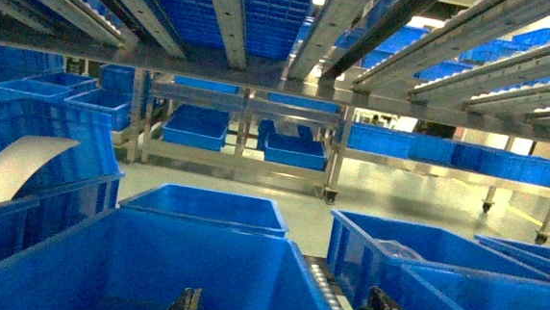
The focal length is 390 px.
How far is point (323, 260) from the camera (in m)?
1.109
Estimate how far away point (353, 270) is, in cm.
85.5
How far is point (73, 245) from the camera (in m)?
0.489
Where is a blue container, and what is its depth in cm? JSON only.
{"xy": [240, 213], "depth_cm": 106.7}
